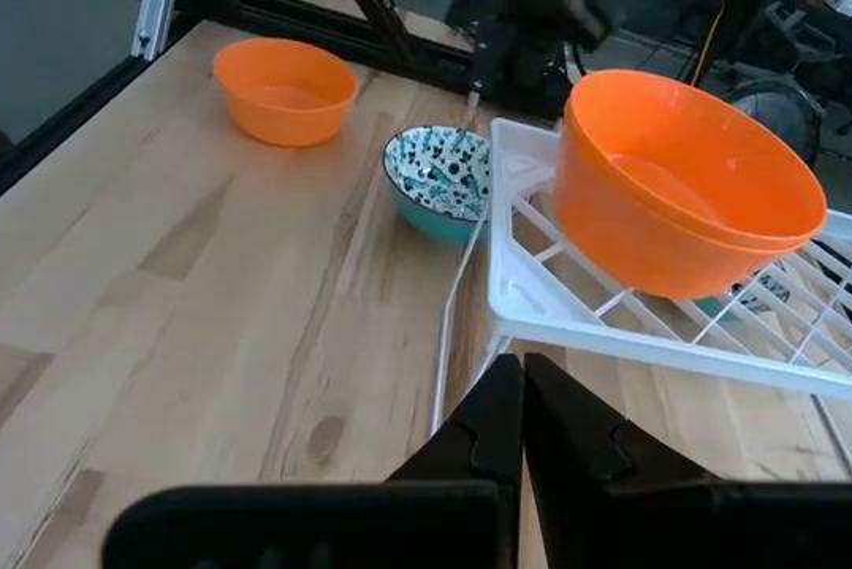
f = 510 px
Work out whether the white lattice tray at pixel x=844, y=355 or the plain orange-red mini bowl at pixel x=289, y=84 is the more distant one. plain orange-red mini bowl
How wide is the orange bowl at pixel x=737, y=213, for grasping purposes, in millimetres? 98
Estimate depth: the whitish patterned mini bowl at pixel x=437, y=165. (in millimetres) 455
